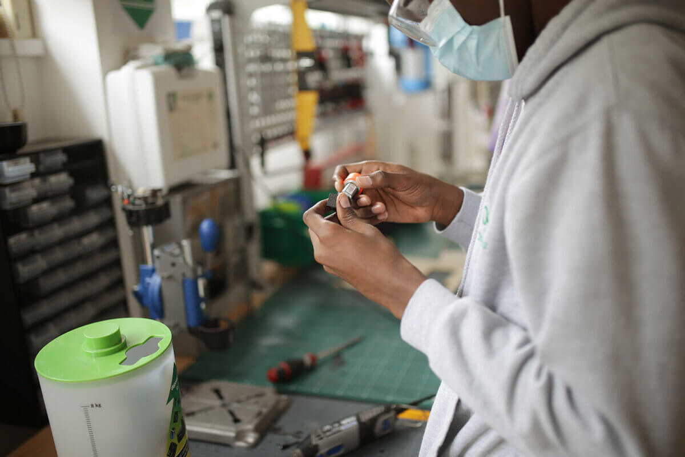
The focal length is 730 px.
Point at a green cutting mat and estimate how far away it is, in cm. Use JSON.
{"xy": [323, 330], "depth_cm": 150.1}
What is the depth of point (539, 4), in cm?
76.2
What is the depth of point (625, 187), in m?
0.696
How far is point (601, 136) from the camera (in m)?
0.696
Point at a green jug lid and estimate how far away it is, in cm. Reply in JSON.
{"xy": [103, 350], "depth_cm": 89.4}
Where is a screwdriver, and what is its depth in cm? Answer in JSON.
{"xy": [303, 363], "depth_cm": 131.6}
